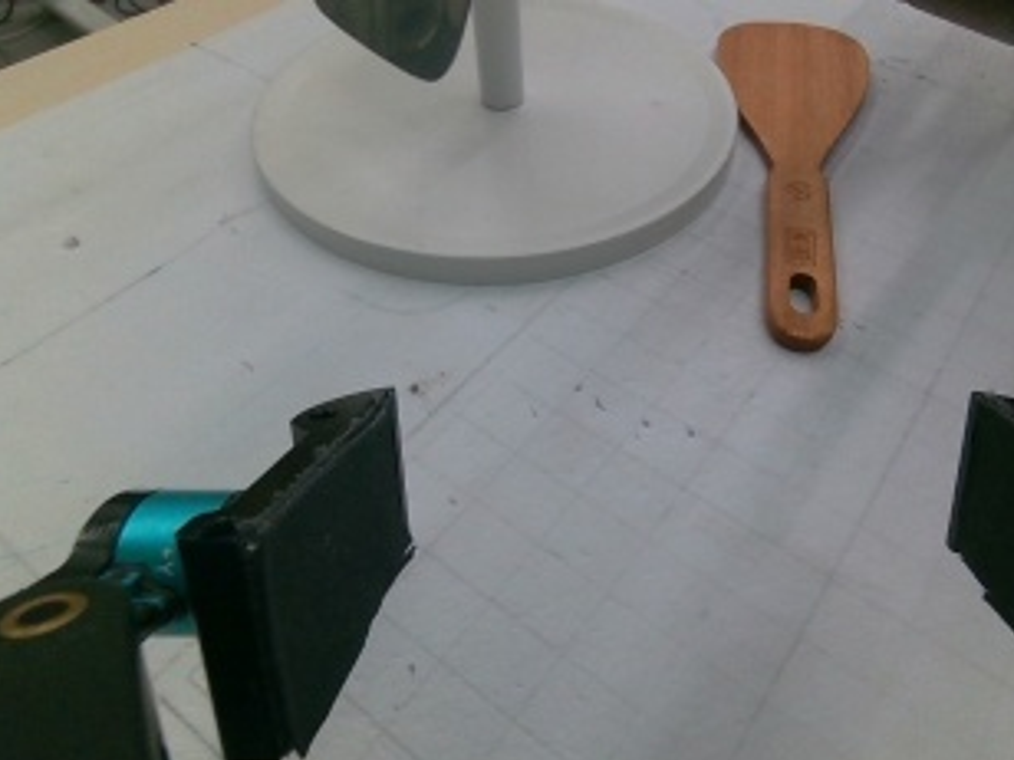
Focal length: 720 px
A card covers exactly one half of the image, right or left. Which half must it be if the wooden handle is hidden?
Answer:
Right.
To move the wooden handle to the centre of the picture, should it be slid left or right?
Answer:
Left.
